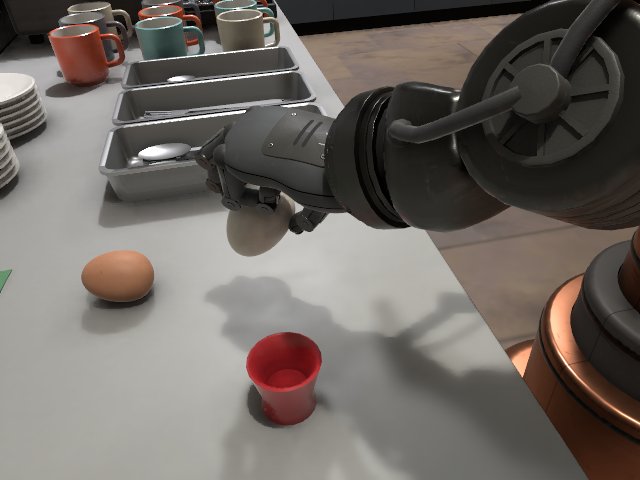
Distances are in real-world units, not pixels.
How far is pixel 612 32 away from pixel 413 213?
0.089 metres

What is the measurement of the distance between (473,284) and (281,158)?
1531 millimetres

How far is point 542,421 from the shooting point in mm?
327

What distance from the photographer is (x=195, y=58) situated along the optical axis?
821 mm

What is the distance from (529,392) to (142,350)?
0.920ft

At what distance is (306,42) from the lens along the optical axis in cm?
391.9

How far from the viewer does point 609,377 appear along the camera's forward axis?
0.772m

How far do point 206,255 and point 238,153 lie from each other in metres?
0.229

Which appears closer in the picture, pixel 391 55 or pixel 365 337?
pixel 365 337

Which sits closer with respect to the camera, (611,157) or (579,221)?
(611,157)

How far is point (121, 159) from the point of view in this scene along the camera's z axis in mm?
603

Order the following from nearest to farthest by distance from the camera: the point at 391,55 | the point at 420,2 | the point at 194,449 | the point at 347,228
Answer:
1. the point at 194,449
2. the point at 347,228
3. the point at 391,55
4. the point at 420,2

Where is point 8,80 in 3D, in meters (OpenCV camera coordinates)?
(-0.443, -0.227, 0.727)

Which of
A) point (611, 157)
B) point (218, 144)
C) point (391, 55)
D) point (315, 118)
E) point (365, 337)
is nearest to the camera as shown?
point (611, 157)

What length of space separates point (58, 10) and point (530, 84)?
1.144 m

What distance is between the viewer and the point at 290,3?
12.622 ft

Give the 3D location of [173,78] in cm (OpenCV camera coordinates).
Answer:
(-23.3, -25.7, 81.3)

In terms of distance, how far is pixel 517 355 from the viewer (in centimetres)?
111.5

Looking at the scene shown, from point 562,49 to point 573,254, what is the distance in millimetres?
1830

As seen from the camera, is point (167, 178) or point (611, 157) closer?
point (611, 157)

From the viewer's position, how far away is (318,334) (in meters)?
0.395

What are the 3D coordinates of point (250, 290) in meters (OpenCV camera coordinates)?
(-0.059, 0.043, 0.438)

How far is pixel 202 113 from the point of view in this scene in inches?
24.94
